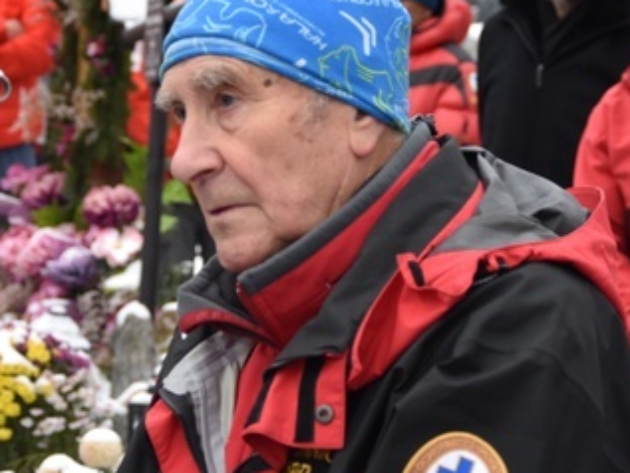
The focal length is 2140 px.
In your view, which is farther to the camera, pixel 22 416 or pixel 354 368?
pixel 22 416

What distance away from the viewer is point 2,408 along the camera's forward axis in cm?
655

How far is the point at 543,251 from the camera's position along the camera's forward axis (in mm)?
2455

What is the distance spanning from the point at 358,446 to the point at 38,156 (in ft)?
31.2

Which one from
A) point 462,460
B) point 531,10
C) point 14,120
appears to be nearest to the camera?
point 462,460

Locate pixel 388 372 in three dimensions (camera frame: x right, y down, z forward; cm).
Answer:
(8, 15, 242)

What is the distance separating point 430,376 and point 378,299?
0.13m

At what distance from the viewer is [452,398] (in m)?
2.33

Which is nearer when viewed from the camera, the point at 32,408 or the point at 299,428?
the point at 299,428

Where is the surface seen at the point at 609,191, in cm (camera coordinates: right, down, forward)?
(74, -11, 540)

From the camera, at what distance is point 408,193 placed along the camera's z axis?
2574 millimetres

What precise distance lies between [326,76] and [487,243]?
292 millimetres

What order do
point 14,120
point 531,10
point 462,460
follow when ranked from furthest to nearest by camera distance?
1. point 14,120
2. point 531,10
3. point 462,460

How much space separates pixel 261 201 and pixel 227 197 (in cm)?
4

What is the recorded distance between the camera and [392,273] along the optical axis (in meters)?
2.49

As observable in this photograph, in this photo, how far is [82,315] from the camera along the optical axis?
31.3 ft

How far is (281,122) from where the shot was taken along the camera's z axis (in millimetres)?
2599

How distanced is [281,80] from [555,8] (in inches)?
156

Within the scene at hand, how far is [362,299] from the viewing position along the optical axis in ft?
8.13

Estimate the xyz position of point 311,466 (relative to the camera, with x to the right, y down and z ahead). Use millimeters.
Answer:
(-5, 264, 2468)

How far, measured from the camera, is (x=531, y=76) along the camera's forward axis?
21.2 feet

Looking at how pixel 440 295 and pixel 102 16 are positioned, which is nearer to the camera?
pixel 440 295

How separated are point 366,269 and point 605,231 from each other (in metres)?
0.31
